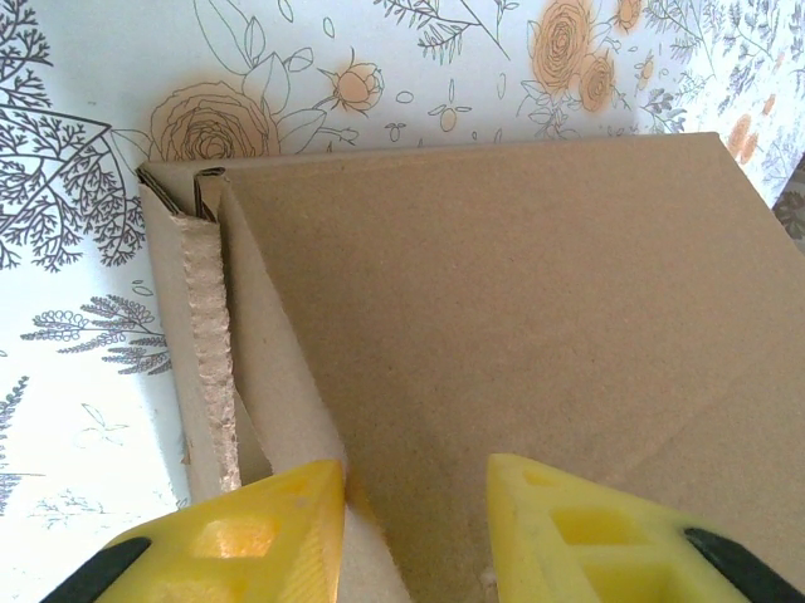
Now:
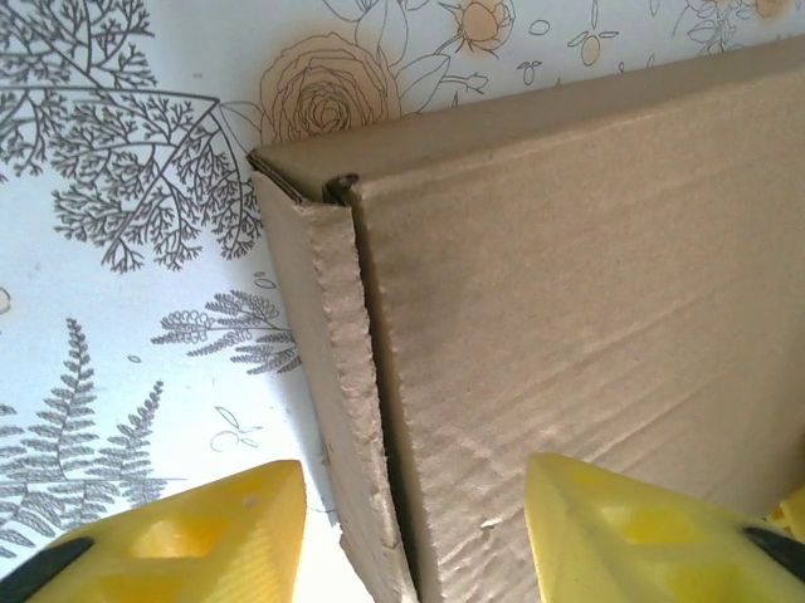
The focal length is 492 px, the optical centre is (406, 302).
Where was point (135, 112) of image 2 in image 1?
[26, 127]
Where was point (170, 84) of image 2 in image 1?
[64, 108]
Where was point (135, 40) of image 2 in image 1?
[33, 67]
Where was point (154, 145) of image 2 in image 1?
[42, 158]
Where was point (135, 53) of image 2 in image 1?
[32, 77]
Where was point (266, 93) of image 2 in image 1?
[156, 125]
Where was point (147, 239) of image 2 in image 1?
[27, 241]
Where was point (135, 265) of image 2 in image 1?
[11, 264]
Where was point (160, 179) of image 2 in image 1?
[46, 188]
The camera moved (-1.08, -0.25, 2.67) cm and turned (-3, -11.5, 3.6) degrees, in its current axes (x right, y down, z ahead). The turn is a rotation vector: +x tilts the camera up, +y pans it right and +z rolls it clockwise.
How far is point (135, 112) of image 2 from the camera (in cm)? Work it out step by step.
In image 1: (26, 127)
Lens distortion: small
Without the rotation = (26, 127) rotated by (3, 11.5, -3.6) degrees = (150, 140)
Disparity in y = 140 - 112 = 28 px
Pixels from centre = 140 - 302 = -162 px
Depth = (focal length · move down - pixels from centre · move ahead) / disparity = (492 · (-0.25) - (-162) · 2.67) / 28 = (-123 - (-432.54)) / 28 = 309.54 / 28 = 11.1 cm
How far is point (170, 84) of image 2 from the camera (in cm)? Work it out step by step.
In image 1: (64, 108)
Lens distortion: small
Without the rotation = (64, 108) rotated by (3, 11.5, -3.6) degrees = (178, 118)
Disparity in y = 118 - 84 = 34 px
Pixels from centre = 118 - 302 = -184 px
Depth = (focal length · move down - pixels from centre · move ahead) / disparity = (492 · (-0.25) - (-184) · 2.67) / 34 = (-123 - (-491.28)) / 34 = 368.28 / 34 = 10.8 cm
